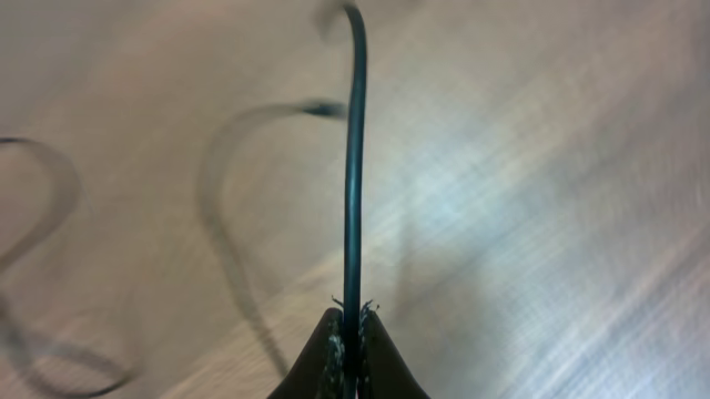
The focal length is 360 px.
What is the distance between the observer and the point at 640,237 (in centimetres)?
27.8

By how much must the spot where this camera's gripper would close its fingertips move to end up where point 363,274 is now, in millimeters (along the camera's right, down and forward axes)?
(7, 32, 225)

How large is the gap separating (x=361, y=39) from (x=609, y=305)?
1.032ft

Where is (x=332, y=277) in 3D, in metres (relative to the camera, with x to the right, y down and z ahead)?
(-0.022, 0.070, 0.326)

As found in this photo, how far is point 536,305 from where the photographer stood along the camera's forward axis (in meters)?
0.29

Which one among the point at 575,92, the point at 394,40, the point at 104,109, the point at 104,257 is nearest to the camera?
the point at 575,92

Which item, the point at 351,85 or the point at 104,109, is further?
the point at 104,109

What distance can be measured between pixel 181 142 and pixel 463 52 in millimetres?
296

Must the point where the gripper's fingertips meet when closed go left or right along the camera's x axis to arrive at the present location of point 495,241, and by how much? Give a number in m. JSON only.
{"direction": "right", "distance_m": 0.117}

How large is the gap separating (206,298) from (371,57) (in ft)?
0.93

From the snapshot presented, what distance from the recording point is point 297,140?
1.150ft

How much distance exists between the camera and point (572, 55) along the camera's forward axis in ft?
1.00

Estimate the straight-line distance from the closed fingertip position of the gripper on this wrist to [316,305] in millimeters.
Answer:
241

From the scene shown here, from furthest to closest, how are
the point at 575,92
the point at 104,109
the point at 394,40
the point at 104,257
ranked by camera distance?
the point at 104,109, the point at 104,257, the point at 394,40, the point at 575,92

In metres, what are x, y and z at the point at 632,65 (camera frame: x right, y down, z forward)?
(0.229, -0.111, 0.295)

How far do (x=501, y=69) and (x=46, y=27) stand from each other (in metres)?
0.53

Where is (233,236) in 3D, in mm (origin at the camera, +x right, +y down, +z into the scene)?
(-120, 36, 352)

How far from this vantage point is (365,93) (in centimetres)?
34.1

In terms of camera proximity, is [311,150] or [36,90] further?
[36,90]

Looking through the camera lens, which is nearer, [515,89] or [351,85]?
[515,89]

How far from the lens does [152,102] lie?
393mm

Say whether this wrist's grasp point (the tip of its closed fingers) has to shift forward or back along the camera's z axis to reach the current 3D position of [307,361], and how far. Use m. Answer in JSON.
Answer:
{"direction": "back", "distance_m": 0.031}

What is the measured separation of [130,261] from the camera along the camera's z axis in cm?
37.3

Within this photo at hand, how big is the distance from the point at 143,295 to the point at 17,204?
0.677 feet

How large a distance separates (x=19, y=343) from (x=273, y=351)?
0.974 ft

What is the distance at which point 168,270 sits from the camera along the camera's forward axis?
1.189ft

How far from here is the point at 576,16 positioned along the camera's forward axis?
31.0 cm
